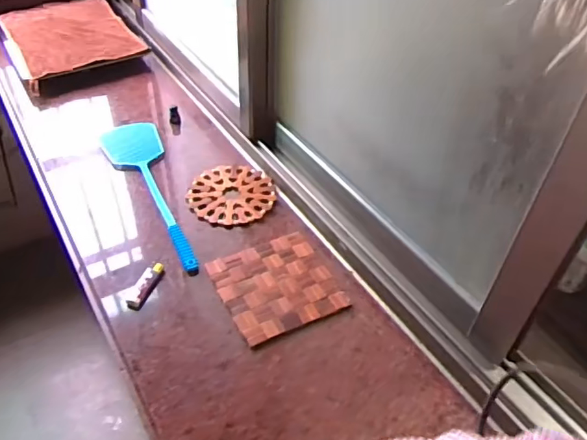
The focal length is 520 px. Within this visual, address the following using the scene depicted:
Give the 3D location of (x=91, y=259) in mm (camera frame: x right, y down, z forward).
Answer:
(-1064, 210, 2700)

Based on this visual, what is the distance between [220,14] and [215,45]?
8.4 centimetres

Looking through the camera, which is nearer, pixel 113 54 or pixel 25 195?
pixel 113 54

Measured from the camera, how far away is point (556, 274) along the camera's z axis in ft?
1.835

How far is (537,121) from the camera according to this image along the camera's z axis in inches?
20.78

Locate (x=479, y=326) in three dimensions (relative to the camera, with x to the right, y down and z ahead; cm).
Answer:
(24.4, 14.0, 69.3)

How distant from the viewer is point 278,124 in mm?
1007

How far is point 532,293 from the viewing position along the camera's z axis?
0.595m

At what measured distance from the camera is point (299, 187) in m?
0.975

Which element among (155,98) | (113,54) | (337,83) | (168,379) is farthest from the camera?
(155,98)

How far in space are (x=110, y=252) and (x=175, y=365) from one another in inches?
84.93

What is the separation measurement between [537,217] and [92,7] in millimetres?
1414

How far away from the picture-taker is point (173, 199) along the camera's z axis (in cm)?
100.6

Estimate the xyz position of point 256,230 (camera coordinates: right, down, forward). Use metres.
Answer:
(-0.065, 0.019, 0.913)

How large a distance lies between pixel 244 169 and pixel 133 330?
0.392 m

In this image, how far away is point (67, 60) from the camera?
51.76 inches

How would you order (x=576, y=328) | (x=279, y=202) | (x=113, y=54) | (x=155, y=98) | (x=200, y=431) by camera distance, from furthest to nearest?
(x=576, y=328) > (x=155, y=98) > (x=113, y=54) > (x=279, y=202) > (x=200, y=431)

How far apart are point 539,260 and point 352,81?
393mm

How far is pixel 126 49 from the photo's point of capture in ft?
4.398

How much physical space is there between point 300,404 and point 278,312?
14.7cm

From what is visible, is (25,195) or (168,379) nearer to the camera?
(168,379)

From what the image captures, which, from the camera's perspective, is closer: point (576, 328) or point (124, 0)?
point (124, 0)

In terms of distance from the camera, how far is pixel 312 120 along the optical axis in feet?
3.070
